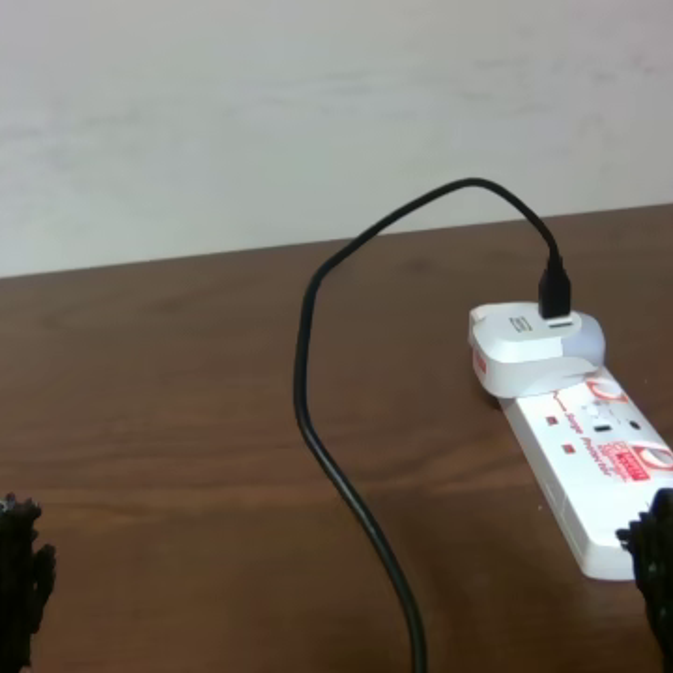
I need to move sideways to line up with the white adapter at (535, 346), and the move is 0.11 m right.
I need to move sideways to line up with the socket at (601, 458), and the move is 0.13 m right.
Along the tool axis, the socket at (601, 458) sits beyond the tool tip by 0.17 m.
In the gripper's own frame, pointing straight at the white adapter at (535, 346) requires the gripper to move down.
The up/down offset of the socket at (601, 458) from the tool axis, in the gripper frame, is 0.10 m down.
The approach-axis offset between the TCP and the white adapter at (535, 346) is 0.22 m.
